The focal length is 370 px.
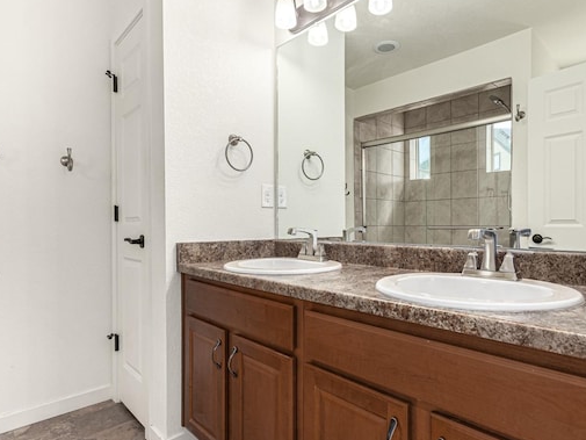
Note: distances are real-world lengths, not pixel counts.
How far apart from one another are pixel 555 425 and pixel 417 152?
1036 millimetres

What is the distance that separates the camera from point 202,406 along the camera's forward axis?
1.51 metres

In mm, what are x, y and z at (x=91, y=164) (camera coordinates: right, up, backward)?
(-1140, 319, -2161)

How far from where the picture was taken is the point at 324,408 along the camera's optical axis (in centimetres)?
99

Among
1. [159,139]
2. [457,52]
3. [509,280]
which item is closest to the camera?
[509,280]

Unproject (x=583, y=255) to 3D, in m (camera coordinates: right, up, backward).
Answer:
(0.81, -0.10, -0.97)

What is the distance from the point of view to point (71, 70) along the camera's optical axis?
2.10m

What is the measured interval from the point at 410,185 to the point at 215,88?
3.37 ft

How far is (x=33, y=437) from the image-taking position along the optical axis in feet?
6.03

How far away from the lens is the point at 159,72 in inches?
64.4

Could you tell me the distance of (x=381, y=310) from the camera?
82 cm

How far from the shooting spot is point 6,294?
75.8 inches

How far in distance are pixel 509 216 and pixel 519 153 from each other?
0.21 meters

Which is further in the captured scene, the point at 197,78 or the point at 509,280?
the point at 197,78

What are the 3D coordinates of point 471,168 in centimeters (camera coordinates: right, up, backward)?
(65, 19, -127)

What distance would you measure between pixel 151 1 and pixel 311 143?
977 mm

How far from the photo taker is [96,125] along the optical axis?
2.18 m

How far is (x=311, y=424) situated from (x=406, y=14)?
1.55 m

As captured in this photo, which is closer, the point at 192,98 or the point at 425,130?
the point at 425,130

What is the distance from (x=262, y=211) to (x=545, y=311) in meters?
1.45

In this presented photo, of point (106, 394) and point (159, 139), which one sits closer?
point (159, 139)

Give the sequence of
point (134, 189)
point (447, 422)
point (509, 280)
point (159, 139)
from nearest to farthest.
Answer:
point (447, 422)
point (509, 280)
point (159, 139)
point (134, 189)

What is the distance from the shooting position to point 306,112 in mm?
1958
